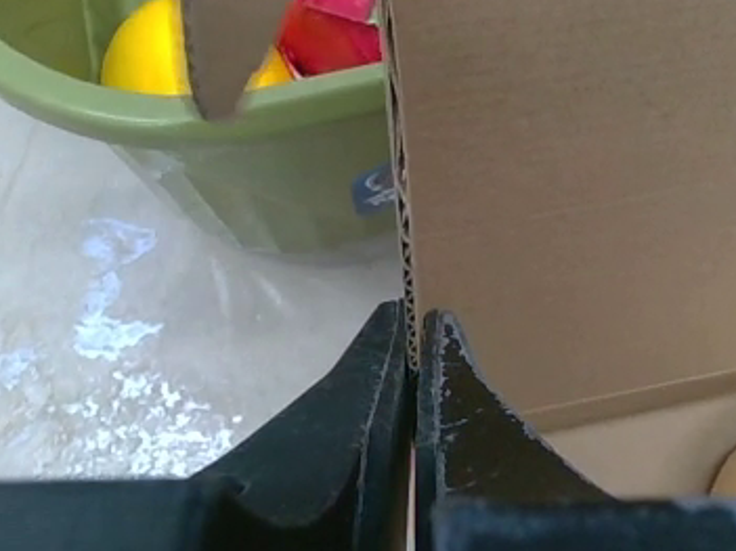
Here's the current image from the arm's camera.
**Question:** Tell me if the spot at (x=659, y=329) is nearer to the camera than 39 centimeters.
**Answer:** yes

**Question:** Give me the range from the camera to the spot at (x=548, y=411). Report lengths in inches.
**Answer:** 10.7

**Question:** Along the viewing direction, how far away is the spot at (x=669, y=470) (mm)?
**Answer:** 293

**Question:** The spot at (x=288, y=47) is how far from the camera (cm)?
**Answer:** 28.5

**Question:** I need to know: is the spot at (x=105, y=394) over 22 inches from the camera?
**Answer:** no

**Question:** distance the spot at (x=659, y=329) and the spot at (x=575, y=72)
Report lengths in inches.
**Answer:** 4.5

